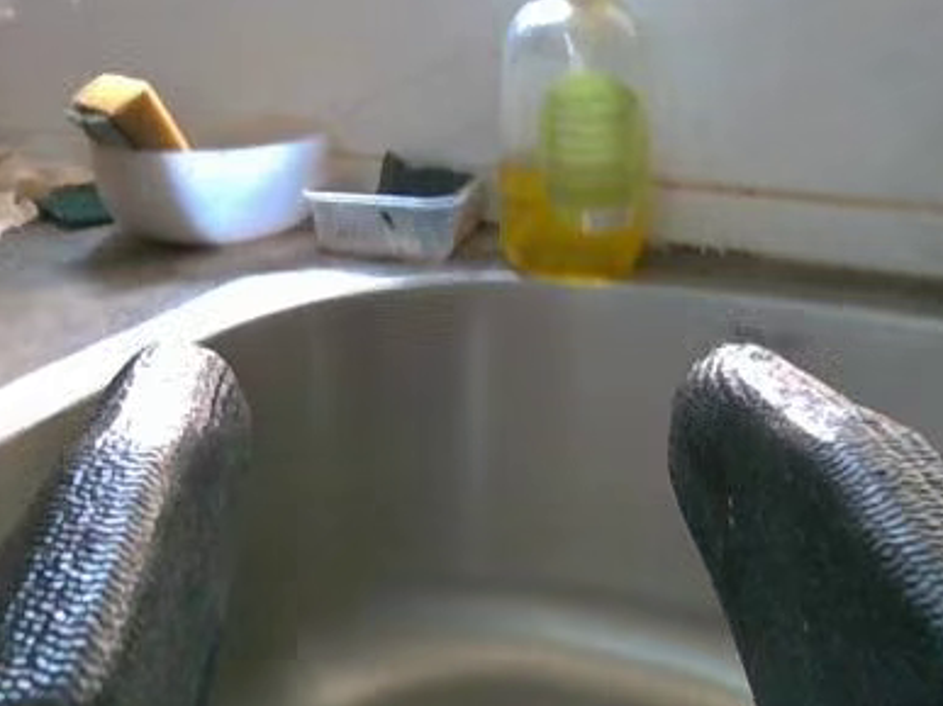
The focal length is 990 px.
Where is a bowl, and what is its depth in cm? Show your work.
Location: (220, 193)
Edges: (102, 195), (318, 181)
Size in the image = sqrt((318 - 102)^2 + (195 - 181)^2) = 216 px
True size: about 11.3 cm
Distance = focal length * true size / size in the image = 990 * 11.3 / 216 = 51.8 cm
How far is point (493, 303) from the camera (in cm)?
45.4
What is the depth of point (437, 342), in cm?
45.3
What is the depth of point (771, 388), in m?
0.085
